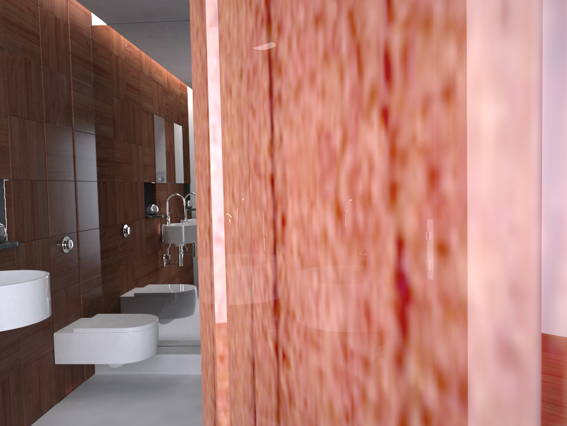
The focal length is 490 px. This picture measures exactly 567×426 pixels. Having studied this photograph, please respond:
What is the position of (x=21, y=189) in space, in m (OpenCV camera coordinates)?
(-1.34, -0.12, 2.51)

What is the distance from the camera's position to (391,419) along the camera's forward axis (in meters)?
0.22

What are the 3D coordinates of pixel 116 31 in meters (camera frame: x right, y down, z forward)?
(-1.12, -1.21, 3.29)

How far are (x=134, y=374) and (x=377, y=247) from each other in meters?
3.34

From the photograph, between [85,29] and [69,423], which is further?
[85,29]

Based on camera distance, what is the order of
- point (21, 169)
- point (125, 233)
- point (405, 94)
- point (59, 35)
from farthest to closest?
1. point (125, 233)
2. point (59, 35)
3. point (21, 169)
4. point (405, 94)

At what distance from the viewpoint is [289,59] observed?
0.31 m

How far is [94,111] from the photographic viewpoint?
333 cm

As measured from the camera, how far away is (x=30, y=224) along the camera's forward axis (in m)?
2.58

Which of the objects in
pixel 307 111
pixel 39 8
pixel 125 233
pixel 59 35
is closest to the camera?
pixel 307 111

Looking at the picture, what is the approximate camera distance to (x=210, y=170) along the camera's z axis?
1.67 feet

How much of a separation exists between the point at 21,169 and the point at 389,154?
269 centimetres

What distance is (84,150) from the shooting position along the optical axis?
3.17 m

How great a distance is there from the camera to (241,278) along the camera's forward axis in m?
0.43

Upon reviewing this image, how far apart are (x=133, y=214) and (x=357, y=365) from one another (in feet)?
10.8

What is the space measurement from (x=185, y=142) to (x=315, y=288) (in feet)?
10.3

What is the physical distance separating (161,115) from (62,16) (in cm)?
80

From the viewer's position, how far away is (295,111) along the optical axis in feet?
0.99

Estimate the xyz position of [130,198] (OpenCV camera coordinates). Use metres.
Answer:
(-1.04, -0.10, 3.34)

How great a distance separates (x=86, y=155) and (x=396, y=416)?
10.8 feet

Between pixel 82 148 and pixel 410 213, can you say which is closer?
pixel 410 213

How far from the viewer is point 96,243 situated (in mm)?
3308

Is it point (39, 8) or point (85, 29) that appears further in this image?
point (85, 29)
